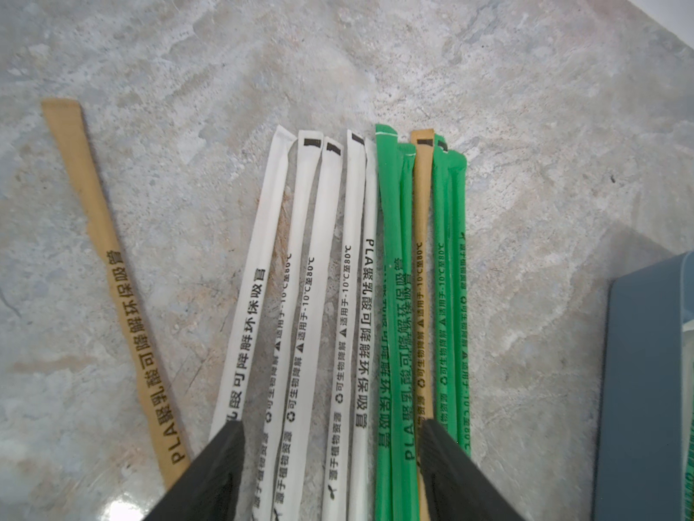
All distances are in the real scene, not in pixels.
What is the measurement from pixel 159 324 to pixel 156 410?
0.034 m

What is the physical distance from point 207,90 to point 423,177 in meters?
0.137

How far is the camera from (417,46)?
22.1 centimetres

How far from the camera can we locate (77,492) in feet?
0.359

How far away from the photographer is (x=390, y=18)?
8.70 inches

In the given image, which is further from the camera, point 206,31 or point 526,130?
point 526,130

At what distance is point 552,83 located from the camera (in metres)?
0.253

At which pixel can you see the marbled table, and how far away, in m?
(555, 135), 0.237 m

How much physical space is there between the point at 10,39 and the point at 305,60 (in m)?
0.155

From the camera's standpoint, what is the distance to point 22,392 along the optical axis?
0.112m

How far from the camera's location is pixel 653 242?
0.236 meters

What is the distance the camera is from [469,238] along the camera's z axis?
0.191m

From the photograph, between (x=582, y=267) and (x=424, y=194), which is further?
(x=582, y=267)

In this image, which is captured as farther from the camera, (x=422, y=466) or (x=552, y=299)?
(x=552, y=299)

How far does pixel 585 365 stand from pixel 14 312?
303mm

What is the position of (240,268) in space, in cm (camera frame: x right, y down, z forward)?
(-5.5, 0.4, 14.7)

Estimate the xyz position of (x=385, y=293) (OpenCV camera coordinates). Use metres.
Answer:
(0.020, 0.017, 0.157)

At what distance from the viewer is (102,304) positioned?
127mm
